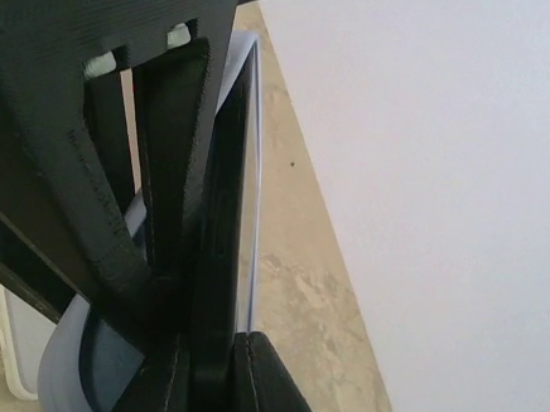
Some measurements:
how much to nudge the hand left or right for the case at (88, 387) Answer: Left 2.2 cm
